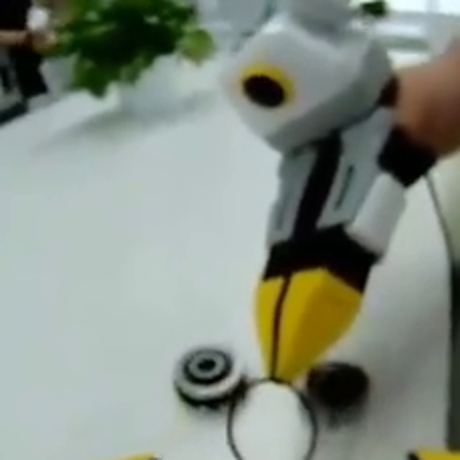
Input: Down or up in the picture: which way must the small wheel @ (206, 378) go to end up at the green plant @ (118, 35)?
Output: up
Input: Is the small wheel @ (206, 378) narrower than 1.8cm or not?
Output: nope
Input: in the frame, does the green plant @ (118, 35) sit left or right of the small wheel @ (206, 378)?
Output: left
